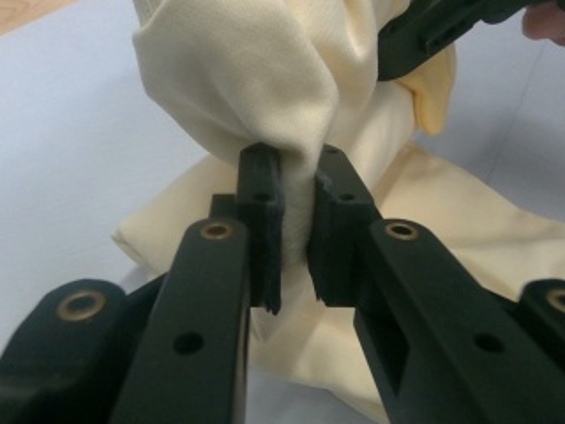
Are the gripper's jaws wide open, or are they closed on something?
Closed on some fabric
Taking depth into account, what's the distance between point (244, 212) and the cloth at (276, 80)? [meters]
Estimated: 0.033 meters.
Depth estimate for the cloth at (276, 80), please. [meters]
Its depth is about 0.092 meters.
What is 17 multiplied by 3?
51
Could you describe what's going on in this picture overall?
A black gripper seen from its own camera is pinching a bunched-up piece of cream-coloured fabric. The fabric spreads over a pale surface, and another dark tool or gripper part is visible at the upper right.
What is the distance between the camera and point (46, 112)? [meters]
0.209 meters from the camera.
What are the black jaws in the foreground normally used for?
Gripping and holding things
